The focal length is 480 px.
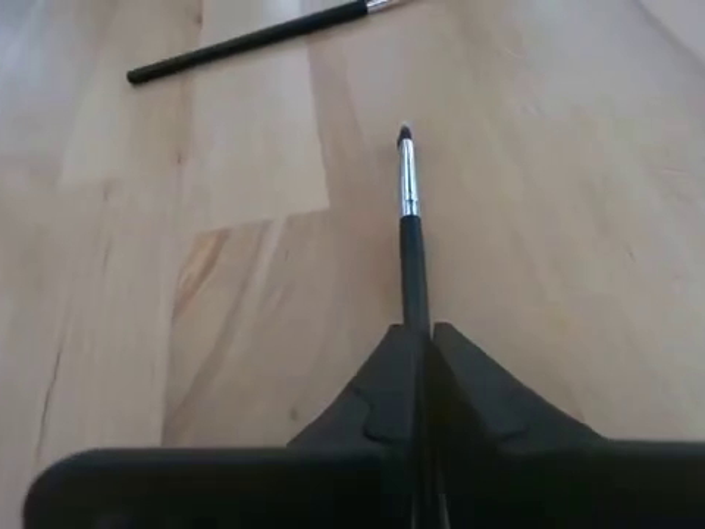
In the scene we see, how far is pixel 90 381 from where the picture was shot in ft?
0.282

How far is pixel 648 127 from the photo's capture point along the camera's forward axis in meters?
0.106

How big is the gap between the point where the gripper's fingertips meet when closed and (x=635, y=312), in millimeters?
44

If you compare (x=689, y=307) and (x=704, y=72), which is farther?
(x=704, y=72)

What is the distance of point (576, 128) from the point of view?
0.353 feet

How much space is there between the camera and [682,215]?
0.093 metres

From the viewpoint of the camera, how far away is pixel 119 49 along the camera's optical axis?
0.449 ft

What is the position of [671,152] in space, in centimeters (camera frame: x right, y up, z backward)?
(7.1, 2.5, -10.2)

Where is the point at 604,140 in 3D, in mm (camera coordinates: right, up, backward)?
(57, 28, -105)

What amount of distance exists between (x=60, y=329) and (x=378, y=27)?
0.109 m

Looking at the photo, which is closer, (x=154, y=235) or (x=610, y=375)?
(x=610, y=375)

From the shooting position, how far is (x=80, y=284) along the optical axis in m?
0.097

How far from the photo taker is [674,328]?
0.082 meters

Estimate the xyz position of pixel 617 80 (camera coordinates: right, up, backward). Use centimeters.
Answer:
(6.6, 4.6, -11.5)

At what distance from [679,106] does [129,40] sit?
0.146m

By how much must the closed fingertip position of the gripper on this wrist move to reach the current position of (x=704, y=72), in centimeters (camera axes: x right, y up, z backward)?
(7.1, 6.7, -0.5)

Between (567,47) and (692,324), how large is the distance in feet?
0.260

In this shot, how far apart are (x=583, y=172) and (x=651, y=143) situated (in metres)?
0.019

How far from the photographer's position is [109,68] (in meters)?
0.133

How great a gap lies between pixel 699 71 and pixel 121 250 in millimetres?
142

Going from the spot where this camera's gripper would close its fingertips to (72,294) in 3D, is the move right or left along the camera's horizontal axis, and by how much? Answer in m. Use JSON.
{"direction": "left", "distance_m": 0.070}

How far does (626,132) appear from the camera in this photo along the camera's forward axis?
0.347 feet
